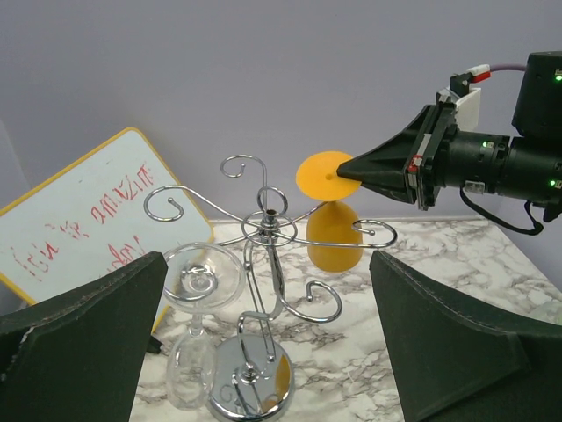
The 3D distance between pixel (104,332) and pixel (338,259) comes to 36.9 cm.
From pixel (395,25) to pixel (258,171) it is 39.5 cm.
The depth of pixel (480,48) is 68.7 cm.
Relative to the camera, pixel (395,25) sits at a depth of 62.8 cm.
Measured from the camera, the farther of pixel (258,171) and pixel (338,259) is pixel (258,171).
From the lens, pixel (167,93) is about 63.6 cm away.
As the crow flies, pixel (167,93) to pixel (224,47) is 13.7 cm.
